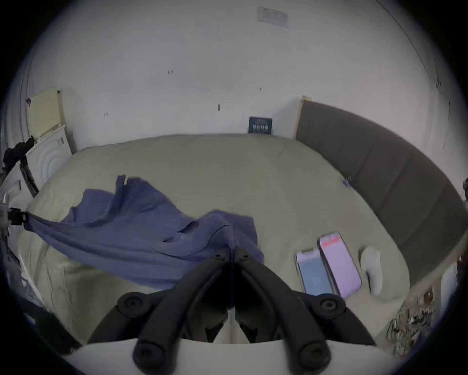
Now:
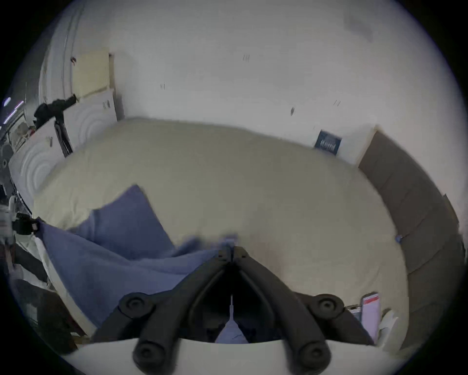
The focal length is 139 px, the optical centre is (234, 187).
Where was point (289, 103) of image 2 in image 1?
[214, 100]
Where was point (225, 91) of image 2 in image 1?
[158, 105]
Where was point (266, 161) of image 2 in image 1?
[199, 154]
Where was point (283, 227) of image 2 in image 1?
[210, 197]
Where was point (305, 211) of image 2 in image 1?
[233, 180]
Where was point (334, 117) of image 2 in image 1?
[259, 100]
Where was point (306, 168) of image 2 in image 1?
[238, 150]
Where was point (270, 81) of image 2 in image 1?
[194, 86]
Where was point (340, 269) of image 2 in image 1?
[279, 219]
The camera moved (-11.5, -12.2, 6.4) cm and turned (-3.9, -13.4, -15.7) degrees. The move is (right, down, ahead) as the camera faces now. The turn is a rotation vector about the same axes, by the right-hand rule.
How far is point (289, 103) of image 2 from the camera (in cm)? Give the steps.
Match in image 1: (214, 100)
Lens distortion: too large to triangulate
Estimated depth ≈ 72.2 cm
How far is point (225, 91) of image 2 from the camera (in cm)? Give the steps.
Match in image 1: (158, 105)
Lens distortion: too large to triangulate
Estimated depth ≈ 76.9 cm
